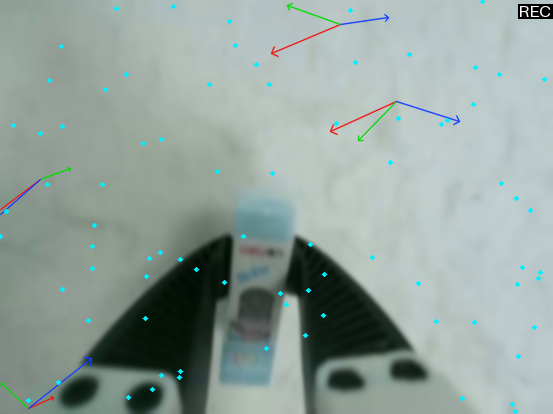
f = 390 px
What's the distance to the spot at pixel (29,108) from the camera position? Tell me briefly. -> Roughly 141 mm.
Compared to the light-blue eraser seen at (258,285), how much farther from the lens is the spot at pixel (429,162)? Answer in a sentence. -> Depth difference is 24 mm.
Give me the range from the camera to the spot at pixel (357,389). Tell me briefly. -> Estimated at 75 mm.
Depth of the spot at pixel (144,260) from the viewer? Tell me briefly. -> 145 mm from the camera.
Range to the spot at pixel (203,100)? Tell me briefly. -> Roughly 145 mm.
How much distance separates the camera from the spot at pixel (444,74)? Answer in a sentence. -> That's 147 mm.
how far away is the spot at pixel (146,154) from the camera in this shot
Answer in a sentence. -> It's 145 mm away.
